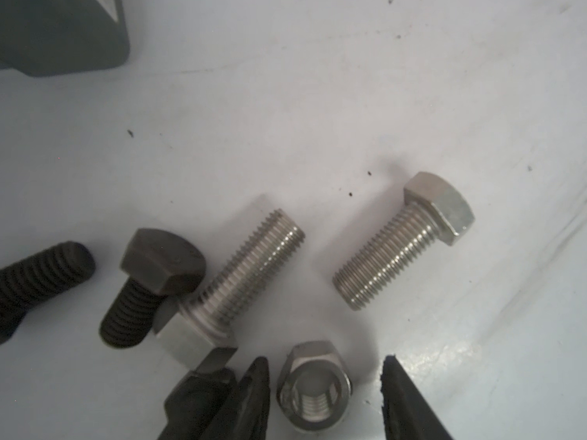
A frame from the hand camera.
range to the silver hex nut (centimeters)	9
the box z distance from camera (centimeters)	7
